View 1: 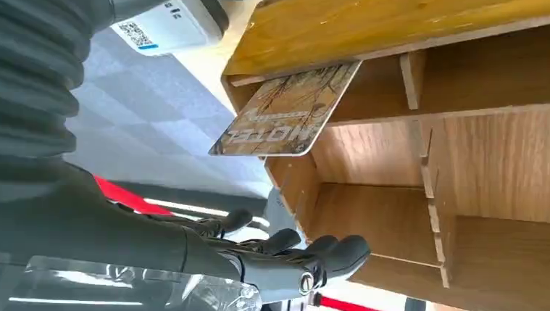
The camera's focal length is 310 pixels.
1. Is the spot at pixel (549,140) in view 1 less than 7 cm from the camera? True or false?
false
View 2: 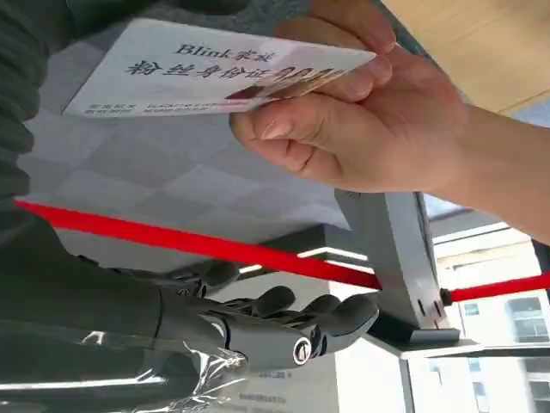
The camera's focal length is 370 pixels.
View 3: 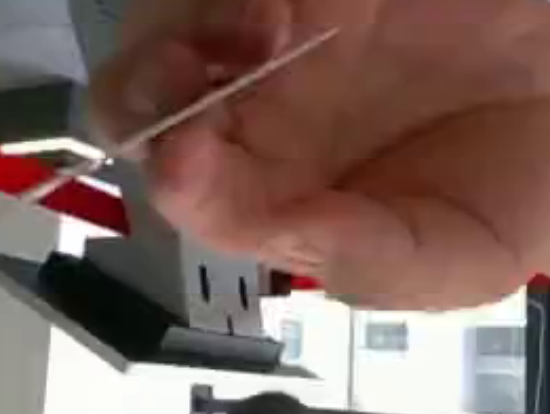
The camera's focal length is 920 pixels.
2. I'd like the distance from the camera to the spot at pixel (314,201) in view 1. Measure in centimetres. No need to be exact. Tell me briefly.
25 cm or so.
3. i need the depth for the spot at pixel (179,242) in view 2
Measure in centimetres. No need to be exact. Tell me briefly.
The camera is 75 cm from the spot at pixel (179,242) in view 2.
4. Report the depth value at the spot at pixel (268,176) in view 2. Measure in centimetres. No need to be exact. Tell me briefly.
It's about 246 cm away.
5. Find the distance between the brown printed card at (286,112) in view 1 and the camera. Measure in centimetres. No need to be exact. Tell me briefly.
13 cm or so.
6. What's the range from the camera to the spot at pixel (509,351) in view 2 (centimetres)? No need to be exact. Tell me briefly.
Estimated at 295 cm.
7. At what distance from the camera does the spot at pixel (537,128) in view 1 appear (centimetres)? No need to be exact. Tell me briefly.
15 cm or so.
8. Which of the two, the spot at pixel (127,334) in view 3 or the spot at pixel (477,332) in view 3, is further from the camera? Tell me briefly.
The spot at pixel (477,332) in view 3 is deeper.
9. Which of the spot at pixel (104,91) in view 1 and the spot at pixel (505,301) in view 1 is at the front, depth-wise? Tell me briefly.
The closer one is the spot at pixel (505,301) in view 1.
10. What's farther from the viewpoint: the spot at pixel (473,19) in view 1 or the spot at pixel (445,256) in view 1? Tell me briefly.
The spot at pixel (445,256) in view 1 lies farther out.
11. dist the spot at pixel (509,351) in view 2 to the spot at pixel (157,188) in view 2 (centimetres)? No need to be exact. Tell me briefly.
It comes to 303 cm.
